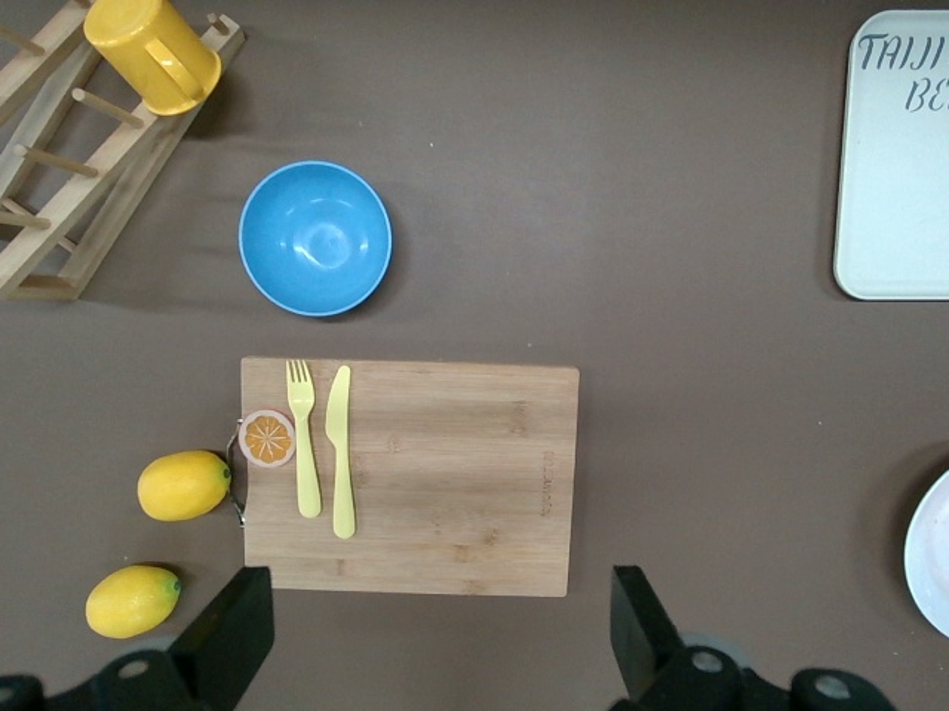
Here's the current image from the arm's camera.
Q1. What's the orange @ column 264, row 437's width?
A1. About 5.4 cm.

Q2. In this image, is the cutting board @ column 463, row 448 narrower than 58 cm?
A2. Yes.

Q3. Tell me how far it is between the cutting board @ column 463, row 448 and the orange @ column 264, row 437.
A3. About 19.5 cm.

